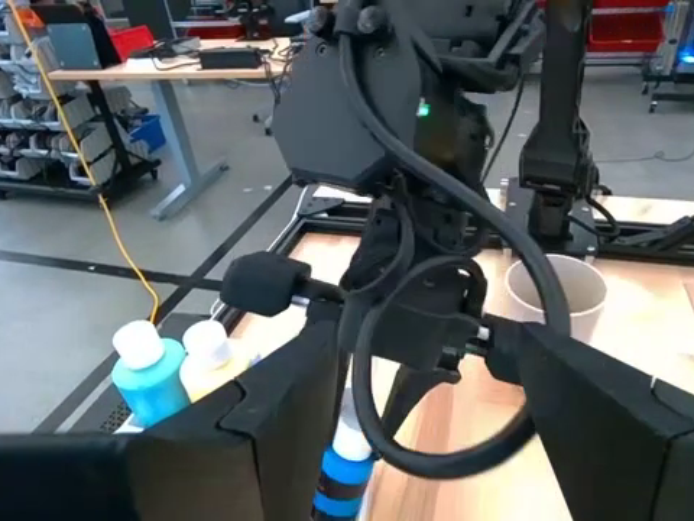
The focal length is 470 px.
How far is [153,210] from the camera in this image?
2.671 metres

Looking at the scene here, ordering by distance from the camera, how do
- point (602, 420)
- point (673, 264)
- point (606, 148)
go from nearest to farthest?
1. point (602, 420)
2. point (673, 264)
3. point (606, 148)

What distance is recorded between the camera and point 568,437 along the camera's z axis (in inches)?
3.15

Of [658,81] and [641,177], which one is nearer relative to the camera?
[641,177]

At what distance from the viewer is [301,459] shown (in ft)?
0.262

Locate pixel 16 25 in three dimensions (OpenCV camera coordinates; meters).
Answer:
(-1.478, -1.057, 2.238)

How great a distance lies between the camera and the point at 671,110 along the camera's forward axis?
3216 millimetres

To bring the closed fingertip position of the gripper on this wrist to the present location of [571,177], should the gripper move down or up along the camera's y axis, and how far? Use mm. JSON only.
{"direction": "up", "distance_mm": 121}

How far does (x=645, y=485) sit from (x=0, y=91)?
315.1 centimetres

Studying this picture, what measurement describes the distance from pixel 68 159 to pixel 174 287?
112.4cm

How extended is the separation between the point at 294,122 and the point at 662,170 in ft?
9.785

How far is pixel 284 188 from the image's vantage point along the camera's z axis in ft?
9.170

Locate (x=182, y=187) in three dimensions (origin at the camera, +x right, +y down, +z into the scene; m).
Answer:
(-0.947, -0.425, 2.817)

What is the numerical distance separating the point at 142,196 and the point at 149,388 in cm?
282.5

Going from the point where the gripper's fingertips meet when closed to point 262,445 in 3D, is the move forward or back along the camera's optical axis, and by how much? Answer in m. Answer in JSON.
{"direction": "back", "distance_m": 0.045}

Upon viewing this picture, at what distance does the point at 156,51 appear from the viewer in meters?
2.289

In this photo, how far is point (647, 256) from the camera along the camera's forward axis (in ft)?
1.904

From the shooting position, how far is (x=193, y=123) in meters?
3.903

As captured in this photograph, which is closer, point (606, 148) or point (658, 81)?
point (606, 148)

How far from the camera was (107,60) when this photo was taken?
2.256 m

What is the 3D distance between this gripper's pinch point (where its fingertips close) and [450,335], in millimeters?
98

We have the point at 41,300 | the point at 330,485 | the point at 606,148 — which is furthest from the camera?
the point at 606,148

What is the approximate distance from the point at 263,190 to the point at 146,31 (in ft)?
3.172

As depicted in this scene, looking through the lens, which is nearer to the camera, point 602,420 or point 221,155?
point 602,420

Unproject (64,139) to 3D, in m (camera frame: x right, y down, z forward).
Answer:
(-1.485, -0.638, 2.600)

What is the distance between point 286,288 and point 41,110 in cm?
283.2

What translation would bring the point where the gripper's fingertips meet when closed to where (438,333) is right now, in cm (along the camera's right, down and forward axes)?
(1.9, 1.1, 8.9)
